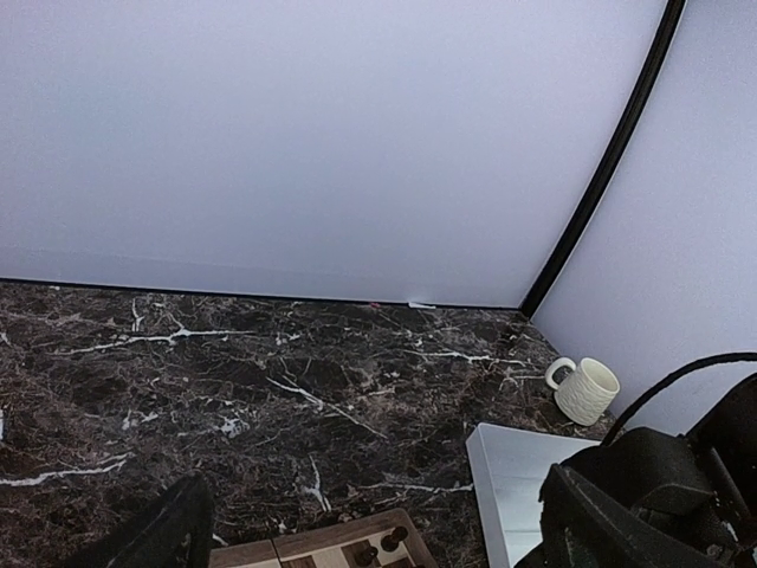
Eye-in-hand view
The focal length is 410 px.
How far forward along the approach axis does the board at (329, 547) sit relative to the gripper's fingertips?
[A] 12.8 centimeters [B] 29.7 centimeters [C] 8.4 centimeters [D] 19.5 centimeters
[A]
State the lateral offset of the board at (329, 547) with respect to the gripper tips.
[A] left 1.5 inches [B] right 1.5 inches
[A]
